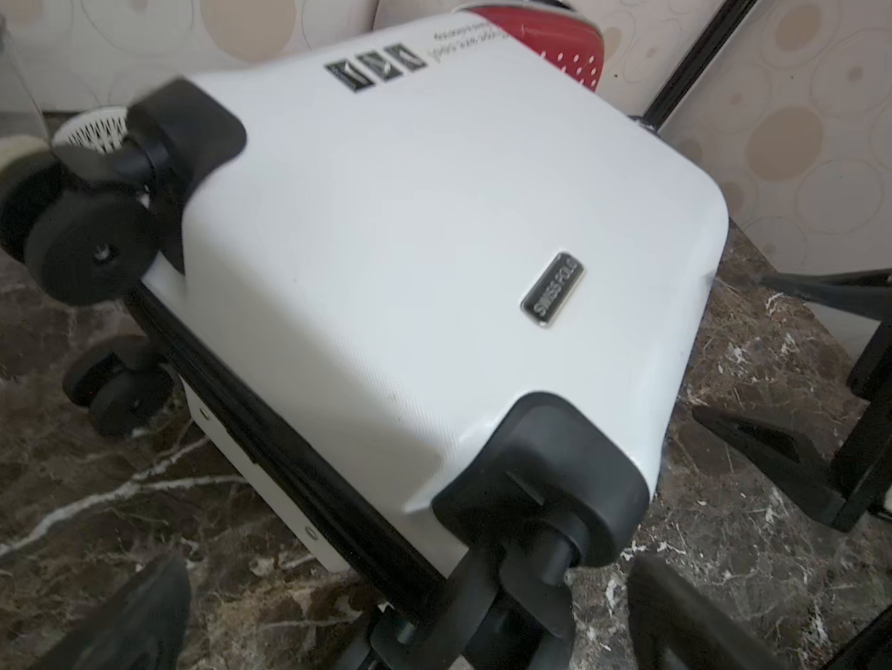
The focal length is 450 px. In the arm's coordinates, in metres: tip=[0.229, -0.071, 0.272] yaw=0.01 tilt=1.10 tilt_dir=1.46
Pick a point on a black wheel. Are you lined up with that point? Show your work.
Black wheel: at (94, 238)
Going straight down, the gripper lands at: (315, 636)
Gap right in the picture: about -0.130 m
Gap up in the picture: about 0.134 m
Picture right, in the arm's axes = (cos(yaw), sin(yaw)) = (cos(0.01), sin(0.01)) = (1.000, 0.010)
Picture up, in the arm's axes = (-sin(yaw), cos(yaw)) = (-0.010, 1.000)
Move = gap right * picture right + gap up * picture up = -0.130 * (1.000, 0.010) + 0.134 * (-0.010, 1.000) = (-0.131, 0.133) m
Goal = tip + move = (0.229, -0.071) + (-0.131, 0.133) = (0.098, 0.062) m
Length of the move = sqrt((-0.131)^2 + 0.133^2) = 0.187 m
Lined up (within 0.02 m)? 0.187 >= 0.02, so no
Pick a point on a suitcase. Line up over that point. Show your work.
Suitcase: at (407, 252)
Going straight down, the gripper lands at: (315, 636)
Gap right in the picture: about 0.010 m
Gap up in the picture: about 0.132 m
Picture right, in the arm's axes = (cos(yaw), sin(yaw)) = (cos(0.01), sin(0.01)) = (1.000, 0.010)
Picture up, in the arm's axes = (-sin(yaw), cos(yaw)) = (-0.010, 1.000)
Move = gap right * picture right + gap up * picture up = 0.010 * (1.000, 0.010) + 0.132 * (-0.010, 1.000) = (0.009, 0.132) m
Goal = tip + move = (0.229, -0.071) + (0.009, 0.132) = (0.238, 0.061) m
Length of the move = sqrt(0.009^2 + 0.132^2) = 0.132 m
Lined up before moving (within 0.02 m)? 0.132 >= 0.02, so no
